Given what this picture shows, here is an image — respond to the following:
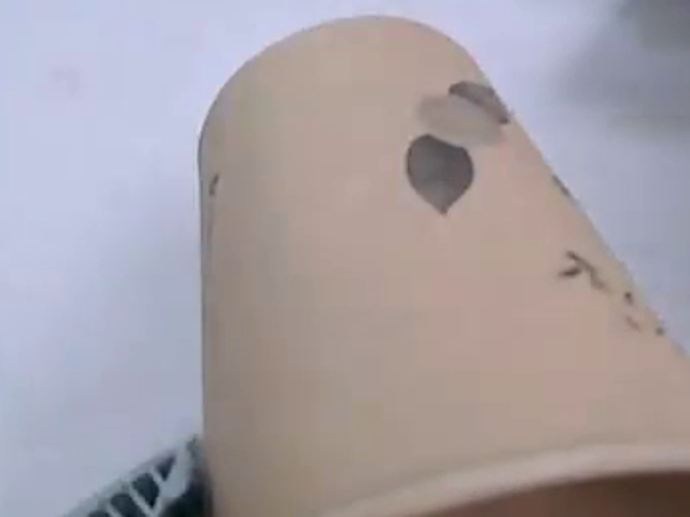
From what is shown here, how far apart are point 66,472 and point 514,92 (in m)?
0.198

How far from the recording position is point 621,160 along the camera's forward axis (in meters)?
0.279

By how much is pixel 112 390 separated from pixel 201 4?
15.5cm

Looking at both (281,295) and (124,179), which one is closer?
(281,295)

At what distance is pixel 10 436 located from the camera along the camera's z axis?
31.7cm

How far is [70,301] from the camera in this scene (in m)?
0.328

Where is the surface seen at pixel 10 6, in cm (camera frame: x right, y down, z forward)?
(-14.7, -11.1, 39.0)

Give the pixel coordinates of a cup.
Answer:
(456, 329)

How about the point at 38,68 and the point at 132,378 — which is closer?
the point at 132,378

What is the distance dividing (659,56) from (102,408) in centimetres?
21.3

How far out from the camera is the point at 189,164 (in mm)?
331

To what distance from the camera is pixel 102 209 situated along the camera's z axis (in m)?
0.337

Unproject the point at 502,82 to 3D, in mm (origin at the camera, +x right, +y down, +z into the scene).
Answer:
(50, -57, 301)

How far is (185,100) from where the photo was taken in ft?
1.119

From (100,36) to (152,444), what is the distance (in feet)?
0.567

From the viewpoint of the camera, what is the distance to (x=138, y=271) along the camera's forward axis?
12.70 inches

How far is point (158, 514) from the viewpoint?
11.2 cm

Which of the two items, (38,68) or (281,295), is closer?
(281,295)
